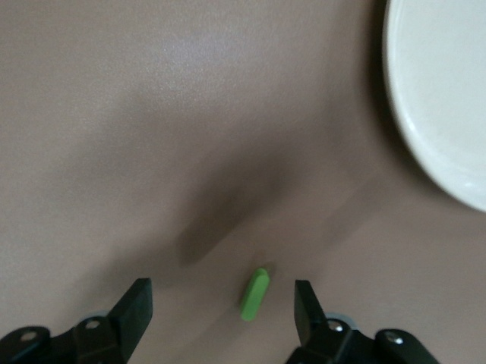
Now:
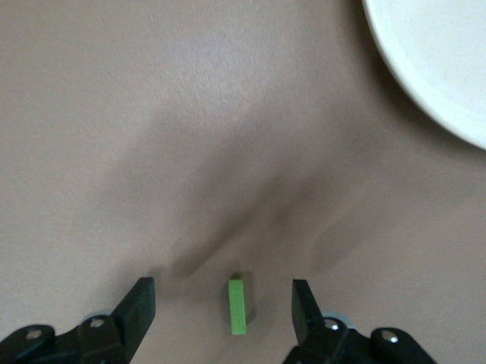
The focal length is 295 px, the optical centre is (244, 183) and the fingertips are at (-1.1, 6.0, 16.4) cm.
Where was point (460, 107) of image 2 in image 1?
[447, 160]
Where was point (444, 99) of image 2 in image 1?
[436, 152]
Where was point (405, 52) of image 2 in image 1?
[410, 107]
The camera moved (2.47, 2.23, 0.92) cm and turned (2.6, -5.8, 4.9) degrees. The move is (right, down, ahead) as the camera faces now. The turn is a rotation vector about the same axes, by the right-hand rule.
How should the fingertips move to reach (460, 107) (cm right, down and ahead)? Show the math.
In image 1: (447, 160)
Lens distortion: small
With the camera's turn undone = (447, 160) rotated by (-2.6, 5.8, -4.9) degrees = (491, 152)
Shift in y = 152 − 107 = 45 px
Pixels from centre = 152 − 183 = -31 px
Depth = (focal length × move down − pixels from centre × move ahead) / shift = (295 × 2.23 − (-31) × 0.92) / 45 = (657.85 − (-28.52)) / 45 = 686.37 / 45 = 15.3 cm
Right of the camera ≈ 11.4 cm
Down from the camera ≈ -4.0 cm
Offset = (right, down, depth) − fingertips = (11.4, -4.0, 15.3) − (-1.1, 6.0, 16.4) = (12.5, -10.0, -1.1) cm
Between the fingers? no
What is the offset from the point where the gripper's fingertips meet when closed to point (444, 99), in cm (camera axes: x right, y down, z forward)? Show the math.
In image 1: (436, 152)
Lens distortion: small
With the camera's turn undone = (436, 152) rotated by (-2.6, 5.8, -4.9) degrees = (477, 145)
Shift in y = 145 − 99 = 46 px
Pixels from centre = 145 − 183 = -38 px
Depth = (focal length × move down − pixels from centre × move ahead) / shift = (295 × 2.23 − (-38) × 0.92) / 46 = (657.85 − (-34.96)) / 46 = 692.81 / 46 = 15.1 cm
Right of the camera ≈ 10.4 cm
Down from the camera ≈ -4.3 cm
Offset = (right, down, depth) − fingertips = (10.4, -4.3, 15.1) − (-1.1, 6.0, 16.4) = (11.5, -10.3, -1.3) cm
Between the fingers? no
